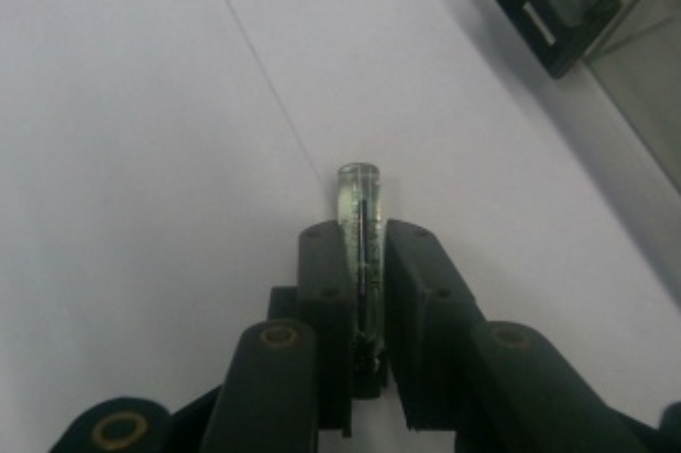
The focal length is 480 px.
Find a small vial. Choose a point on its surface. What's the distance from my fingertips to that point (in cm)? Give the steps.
Where the fingertips would meet: at (355, 269), depth ~ 11.2 cm
Small vial: at (359, 174), depth ~ 9.8 cm
Forward = object depth - fingertip depth = 9.8 - 11.2 = -1.4 cm
Right of the fingertips ~ 0.0 cm
Down from the fingertips ~ -2.0 cm
Straight-line distance = sqrt(forward**2 + right**2 + down**2) = sqrt((-1.4)**2 + 0.0**2 + (-2.0)**2) = 2.4 cm
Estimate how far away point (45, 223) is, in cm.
12.5
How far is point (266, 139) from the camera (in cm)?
12.3
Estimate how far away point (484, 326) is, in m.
0.071
